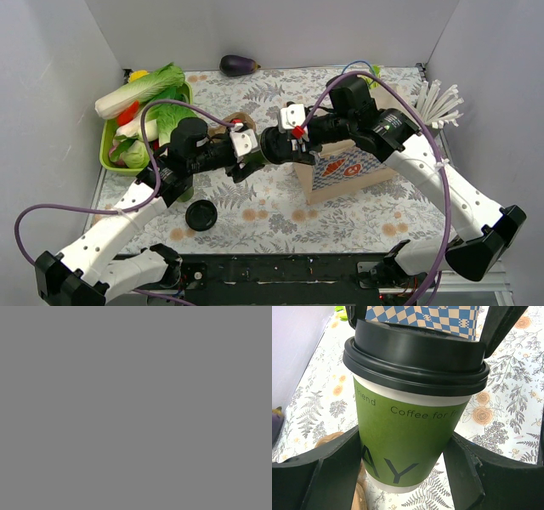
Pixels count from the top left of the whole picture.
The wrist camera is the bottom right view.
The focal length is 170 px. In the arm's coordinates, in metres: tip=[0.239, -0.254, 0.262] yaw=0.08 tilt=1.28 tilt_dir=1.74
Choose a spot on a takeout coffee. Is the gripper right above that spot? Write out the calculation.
Takeout coffee: at (404, 446)
Spot straight below the gripper: (403, 429)
Error right in the picture ≈ 0.014 m
Error up in the picture ≈ -0.022 m
Picture right, in the arm's axes = (cos(yaw), sin(yaw)) = (cos(0.08), sin(0.08)) = (0.997, 0.080)
Picture up, in the arm's axes = (-sin(yaw), cos(yaw)) = (-0.080, 0.997)
Move = error right · picture right + error up · picture up = 0.014 · (0.997, 0.080) + (-0.022) · (-0.080, 0.997) = (0.016, -0.021) m
Goal = tip + move = (0.239, -0.254) + (0.016, -0.021) = (0.255, -0.275) m
Distance to move = √(0.016² + (-0.021)²) = 0.026 m
Lined up (within 0.02 m)? 0.026 ≥ 0.02, so no
